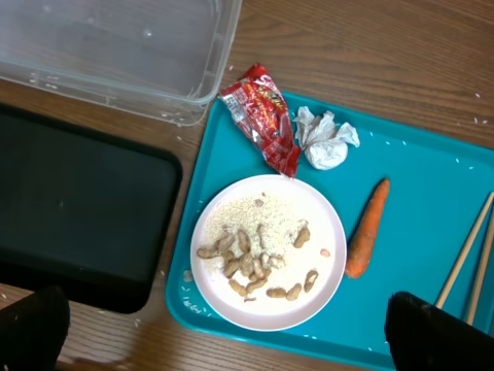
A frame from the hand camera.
- Switching this landscape shot to portrait by rotating it 90 degrees to the left, is the carrot above or below the red wrapper?
1: below
2: above
- 2: above
- In a selfie-style mirrored version of this photo, is the carrot on the left side?
1: no
2: yes
- 2: yes
- Suppose the wrist-camera picture is spun 180 degrees. Of the red wrapper or the carrot, which ends up closer to the image's top?
1: the carrot
2: the red wrapper
- 1: the carrot
- To tow the teal tray near (x=444, y=171) toward the nearer side edge of the picture, do you pull it left?
1: no
2: yes
- 1: no
